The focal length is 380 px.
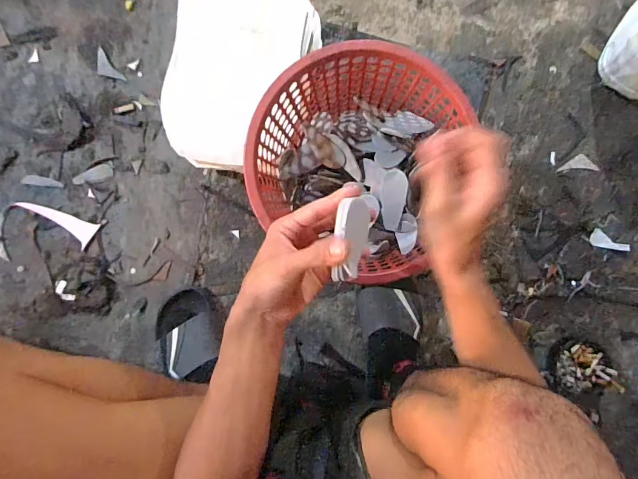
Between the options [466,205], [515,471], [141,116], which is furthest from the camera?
[141,116]

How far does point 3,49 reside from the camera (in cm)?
74.2

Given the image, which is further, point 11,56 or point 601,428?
point 11,56

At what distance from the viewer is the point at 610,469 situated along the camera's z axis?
0.584 feet

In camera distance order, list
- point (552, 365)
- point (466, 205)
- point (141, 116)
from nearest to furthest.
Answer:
1. point (466, 205)
2. point (552, 365)
3. point (141, 116)

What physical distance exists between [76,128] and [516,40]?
814 mm

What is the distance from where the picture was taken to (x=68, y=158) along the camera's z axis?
0.742 m

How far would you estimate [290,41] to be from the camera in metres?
0.561

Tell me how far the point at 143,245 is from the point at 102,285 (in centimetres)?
10.8

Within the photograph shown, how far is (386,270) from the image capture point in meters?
0.425

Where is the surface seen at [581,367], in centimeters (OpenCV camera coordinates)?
(45.2, 22.0, 60.8)

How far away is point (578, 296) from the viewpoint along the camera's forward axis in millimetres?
626

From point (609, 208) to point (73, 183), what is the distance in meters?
0.977

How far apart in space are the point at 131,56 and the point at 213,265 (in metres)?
0.427

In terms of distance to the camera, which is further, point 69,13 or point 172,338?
point 69,13

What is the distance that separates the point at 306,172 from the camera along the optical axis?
0.507 meters

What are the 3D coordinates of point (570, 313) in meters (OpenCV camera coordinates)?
(0.442, 0.130, 0.623)

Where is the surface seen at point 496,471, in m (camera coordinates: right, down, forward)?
(0.093, 0.121, 0.189)

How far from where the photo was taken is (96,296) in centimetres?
73.3

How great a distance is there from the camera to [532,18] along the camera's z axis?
63.3 centimetres

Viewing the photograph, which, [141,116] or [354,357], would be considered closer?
[354,357]

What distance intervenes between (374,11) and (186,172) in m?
0.441

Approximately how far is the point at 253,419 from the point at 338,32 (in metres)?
0.629
